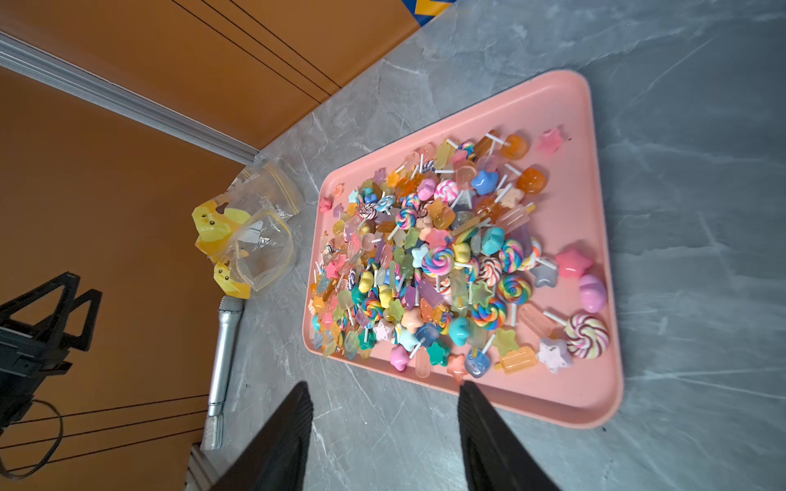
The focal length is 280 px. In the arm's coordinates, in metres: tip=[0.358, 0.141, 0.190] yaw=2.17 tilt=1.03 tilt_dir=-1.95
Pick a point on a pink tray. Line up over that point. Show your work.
Pink tray: at (577, 397)
Spot straight below the gripper: (537, 366)
Gap right in the image ≈ 0.023 m
Gap up in the image ≈ -0.017 m
Image right, in the arm's axes = (cos(yaw), sin(yaw)) = (cos(2.17), sin(2.17)) = (-0.564, 0.826)
Image up, in the arm's axes = (-sin(yaw), cos(yaw)) = (-0.826, -0.564)
Move = gap right * image right + gap up * image up = 0.023 * (-0.564, 0.826) + (-0.017) * (-0.826, -0.564) = (0.001, 0.029) m
Target = tip + move = (0.358, 0.141) + (0.001, 0.029) = (0.359, 0.170) m
Distance to move = sqrt(0.001^2 + 0.029^2) = 0.029 m
Lined up already (within 0.02 m)? 0.029 >= 0.02, so no
